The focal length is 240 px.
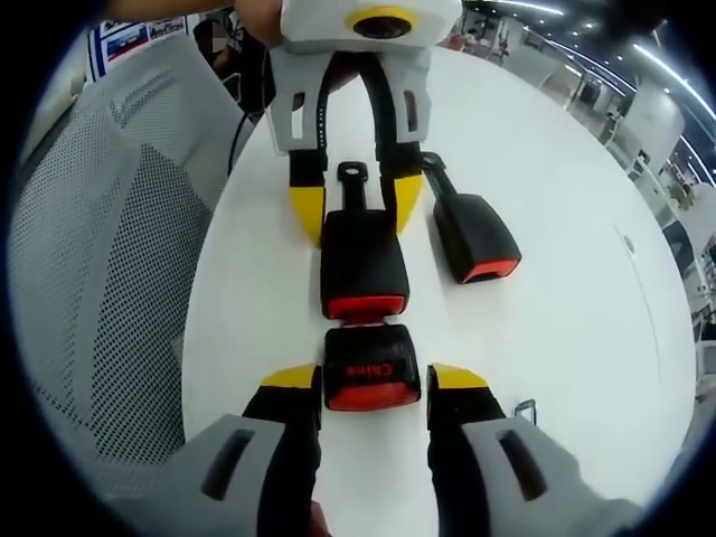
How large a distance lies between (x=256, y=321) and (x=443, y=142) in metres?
0.286

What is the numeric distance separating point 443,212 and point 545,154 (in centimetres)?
29.4

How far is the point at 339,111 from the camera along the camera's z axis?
0.296 m

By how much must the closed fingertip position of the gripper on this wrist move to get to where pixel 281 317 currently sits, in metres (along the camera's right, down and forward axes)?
(-0.061, -0.028, 0.031)

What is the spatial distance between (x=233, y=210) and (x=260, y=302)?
10.4 cm

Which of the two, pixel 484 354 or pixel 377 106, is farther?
pixel 484 354

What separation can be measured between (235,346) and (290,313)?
1.85 inches

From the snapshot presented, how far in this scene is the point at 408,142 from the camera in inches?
5.21

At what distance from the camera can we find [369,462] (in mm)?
112

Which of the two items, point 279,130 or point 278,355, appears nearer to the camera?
point 279,130

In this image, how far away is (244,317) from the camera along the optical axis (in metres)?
0.153

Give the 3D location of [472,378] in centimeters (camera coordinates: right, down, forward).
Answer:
(4.7, 4.7, 8.7)

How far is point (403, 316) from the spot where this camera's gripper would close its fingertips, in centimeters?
5.3

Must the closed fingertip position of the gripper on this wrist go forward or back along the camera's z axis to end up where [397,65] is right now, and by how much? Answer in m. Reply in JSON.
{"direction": "back", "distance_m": 0.027}

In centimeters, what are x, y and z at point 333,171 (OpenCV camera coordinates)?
(-3.0, -9.7, 22.4)

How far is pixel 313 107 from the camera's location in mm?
106

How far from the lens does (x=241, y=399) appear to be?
0.405 feet

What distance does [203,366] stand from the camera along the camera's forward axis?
0.130 metres

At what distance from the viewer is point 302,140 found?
115 millimetres

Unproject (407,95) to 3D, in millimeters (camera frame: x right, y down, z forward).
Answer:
(26, -104, 113)

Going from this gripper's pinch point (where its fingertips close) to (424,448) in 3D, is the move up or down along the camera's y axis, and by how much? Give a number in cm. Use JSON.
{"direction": "down", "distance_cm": 5.5}

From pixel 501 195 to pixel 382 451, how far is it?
0.262 metres

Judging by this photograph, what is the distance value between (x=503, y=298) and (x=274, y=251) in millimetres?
195

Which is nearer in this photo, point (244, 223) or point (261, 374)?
point (261, 374)

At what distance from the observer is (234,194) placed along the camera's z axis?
21.1 centimetres

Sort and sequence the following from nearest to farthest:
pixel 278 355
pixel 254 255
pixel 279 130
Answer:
pixel 279 130 < pixel 278 355 < pixel 254 255

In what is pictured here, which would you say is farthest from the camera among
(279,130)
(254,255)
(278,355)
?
(254,255)
